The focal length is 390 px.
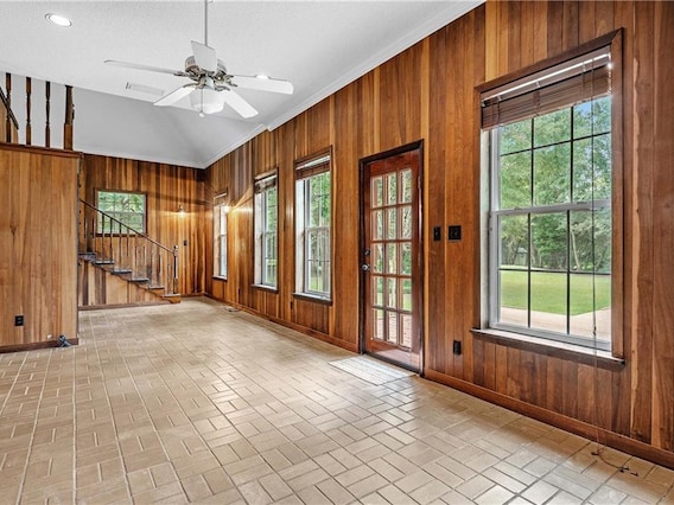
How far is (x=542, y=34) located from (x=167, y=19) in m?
3.14

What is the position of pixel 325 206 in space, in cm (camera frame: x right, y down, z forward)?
(-15, -62, 527)

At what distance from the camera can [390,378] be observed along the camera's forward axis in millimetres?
3568

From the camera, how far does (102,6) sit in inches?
133

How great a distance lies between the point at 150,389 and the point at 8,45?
3844mm

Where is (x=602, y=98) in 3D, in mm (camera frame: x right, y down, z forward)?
(1680, -973, 2385)

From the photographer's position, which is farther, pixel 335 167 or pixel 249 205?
pixel 249 205

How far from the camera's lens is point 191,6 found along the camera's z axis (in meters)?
3.32

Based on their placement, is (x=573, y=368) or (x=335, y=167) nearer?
(x=573, y=368)

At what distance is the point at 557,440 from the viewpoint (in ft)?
7.81

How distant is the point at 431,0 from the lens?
3.16m

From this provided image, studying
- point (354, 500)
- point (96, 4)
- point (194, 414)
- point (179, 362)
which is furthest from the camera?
point (179, 362)

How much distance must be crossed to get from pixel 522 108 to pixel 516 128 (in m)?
0.17

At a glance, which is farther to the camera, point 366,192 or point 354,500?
point 366,192

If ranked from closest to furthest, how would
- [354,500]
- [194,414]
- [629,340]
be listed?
[354,500]
[629,340]
[194,414]

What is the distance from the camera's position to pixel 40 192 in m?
4.73

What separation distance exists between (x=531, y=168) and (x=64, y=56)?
4.93 m

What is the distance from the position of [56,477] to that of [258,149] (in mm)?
5693

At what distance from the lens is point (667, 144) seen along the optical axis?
81.0 inches

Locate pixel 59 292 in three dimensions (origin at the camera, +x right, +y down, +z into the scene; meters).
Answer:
(-3.40, 0.49, 4.87)

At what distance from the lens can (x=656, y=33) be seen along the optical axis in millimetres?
2096

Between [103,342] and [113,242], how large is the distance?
4.21 meters

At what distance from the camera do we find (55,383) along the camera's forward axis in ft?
11.6
